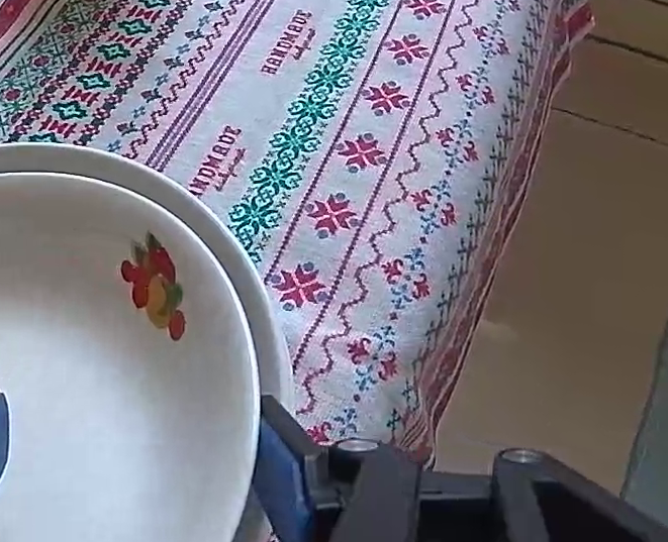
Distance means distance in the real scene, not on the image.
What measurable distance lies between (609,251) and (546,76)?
0.602 metres

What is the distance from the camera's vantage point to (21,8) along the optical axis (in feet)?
1.056

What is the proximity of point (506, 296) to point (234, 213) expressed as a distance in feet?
2.172

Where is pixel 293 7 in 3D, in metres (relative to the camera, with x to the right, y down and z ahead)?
(-0.014, -0.113, 0.313)

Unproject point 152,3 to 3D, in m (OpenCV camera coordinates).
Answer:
(-0.078, -0.121, 0.319)

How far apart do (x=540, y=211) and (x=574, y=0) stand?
543mm

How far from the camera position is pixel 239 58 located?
0.297m

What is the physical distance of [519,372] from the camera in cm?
82.2

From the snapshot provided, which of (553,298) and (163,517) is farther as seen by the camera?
(553,298)

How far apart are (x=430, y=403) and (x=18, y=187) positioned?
0.532ft

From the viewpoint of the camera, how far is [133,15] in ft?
1.032

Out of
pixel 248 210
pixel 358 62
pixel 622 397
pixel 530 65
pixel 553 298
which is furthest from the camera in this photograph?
pixel 553 298

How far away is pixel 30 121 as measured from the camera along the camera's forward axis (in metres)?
0.284

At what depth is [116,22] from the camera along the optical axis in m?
0.314

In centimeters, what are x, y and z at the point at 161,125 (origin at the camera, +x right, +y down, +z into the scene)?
(-6.5, -5.6, 27.9)

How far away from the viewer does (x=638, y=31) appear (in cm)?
103.1

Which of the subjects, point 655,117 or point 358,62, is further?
point 655,117

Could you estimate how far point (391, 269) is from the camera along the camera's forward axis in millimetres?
243

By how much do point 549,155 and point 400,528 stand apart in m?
0.952

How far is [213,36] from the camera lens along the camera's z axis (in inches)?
12.03

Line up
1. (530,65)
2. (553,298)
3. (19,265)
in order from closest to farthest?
(19,265) → (530,65) → (553,298)

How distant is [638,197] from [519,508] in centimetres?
94.0

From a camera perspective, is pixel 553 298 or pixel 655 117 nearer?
pixel 553 298
